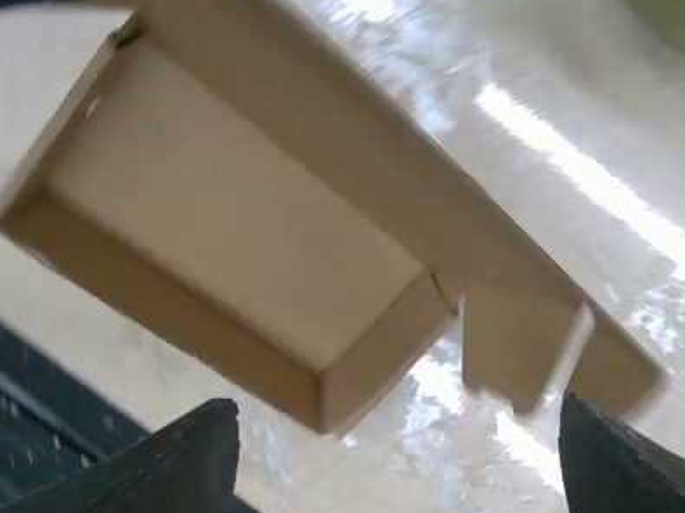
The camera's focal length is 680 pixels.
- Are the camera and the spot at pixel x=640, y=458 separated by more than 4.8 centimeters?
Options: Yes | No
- Yes
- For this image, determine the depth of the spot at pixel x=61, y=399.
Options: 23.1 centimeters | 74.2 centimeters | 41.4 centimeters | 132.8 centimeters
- 41.4 centimeters
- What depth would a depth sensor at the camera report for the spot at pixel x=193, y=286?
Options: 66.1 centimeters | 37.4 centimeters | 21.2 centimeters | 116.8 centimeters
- 37.4 centimeters
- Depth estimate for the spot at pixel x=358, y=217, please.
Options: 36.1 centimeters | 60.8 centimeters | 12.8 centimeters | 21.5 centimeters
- 36.1 centimeters
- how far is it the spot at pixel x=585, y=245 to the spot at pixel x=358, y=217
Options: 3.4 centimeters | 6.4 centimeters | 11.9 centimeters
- 11.9 centimeters
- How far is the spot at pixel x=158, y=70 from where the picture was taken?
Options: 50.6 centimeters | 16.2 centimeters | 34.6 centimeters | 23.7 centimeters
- 34.6 centimeters
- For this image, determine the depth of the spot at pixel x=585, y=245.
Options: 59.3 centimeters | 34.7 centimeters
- 34.7 centimeters
